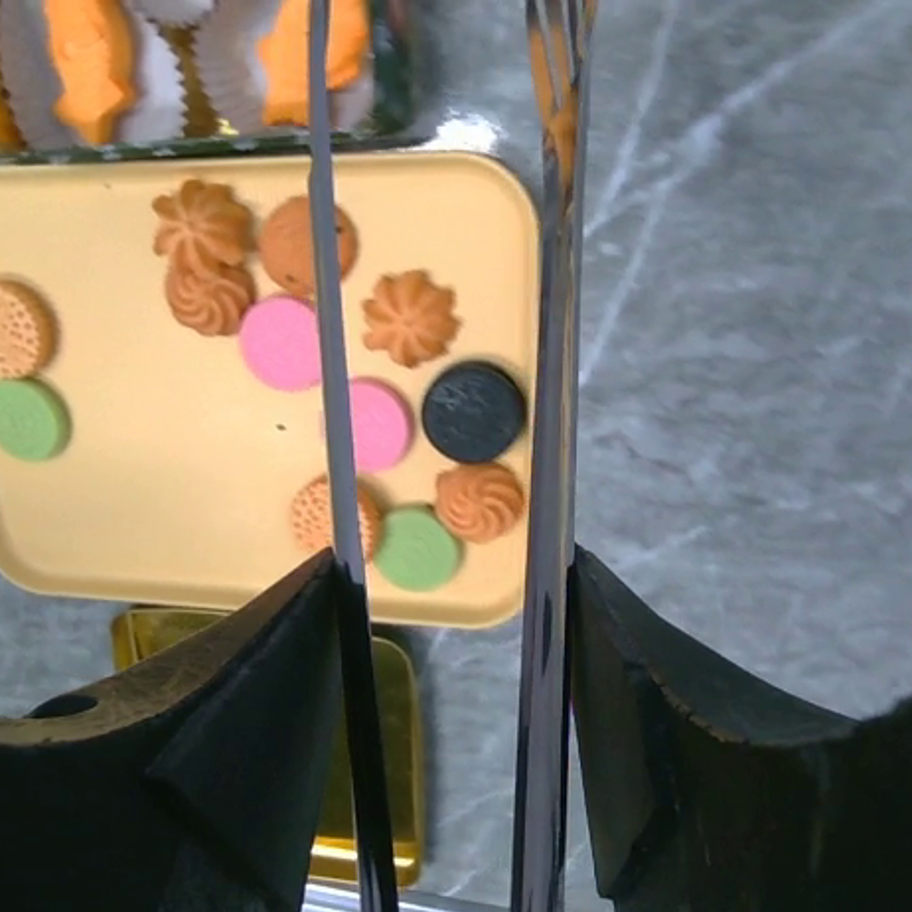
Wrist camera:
- From the wrist camera's view, which side of the orange fish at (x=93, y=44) faces away from the gripper: right or left?
- Left.
- If you crop this photo a little at a time from the bottom edge, which of the orange fish or the green disc at (x=22, y=413) gets cut off first?
- The green disc.
- Turning the image 90 degrees clockwise, in which half would the green disc at (x=22, y=413) land, top or bottom?
- Top.
- From the camera's view, which way, right or left, would the gripper need to slide to meet the green disc at (x=22, y=413)?
- Left.
- For someone facing the camera, would it be right to tell them the pink disc at (x=281, y=326) is on their left compared to the orange fish?
- Yes.
